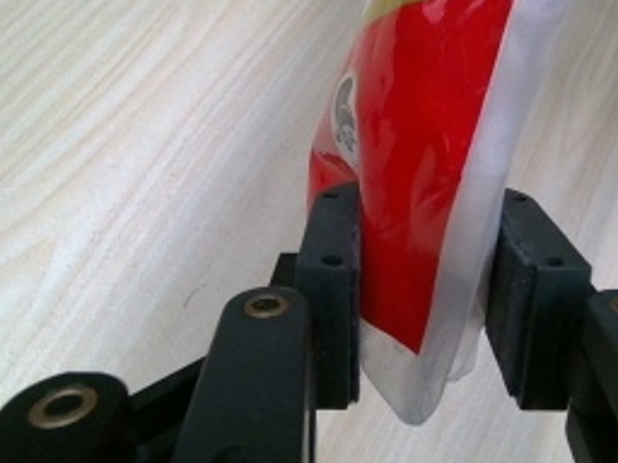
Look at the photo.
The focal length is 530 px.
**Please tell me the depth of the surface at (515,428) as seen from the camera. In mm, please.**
Looks like 202 mm.

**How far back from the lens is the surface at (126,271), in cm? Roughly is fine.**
Around 22 cm.

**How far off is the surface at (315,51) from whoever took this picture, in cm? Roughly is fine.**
Around 27 cm.

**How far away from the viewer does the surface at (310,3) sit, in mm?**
Around 279 mm.

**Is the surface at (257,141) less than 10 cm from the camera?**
no

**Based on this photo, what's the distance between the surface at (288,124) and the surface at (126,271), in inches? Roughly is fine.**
Just about 4 in.

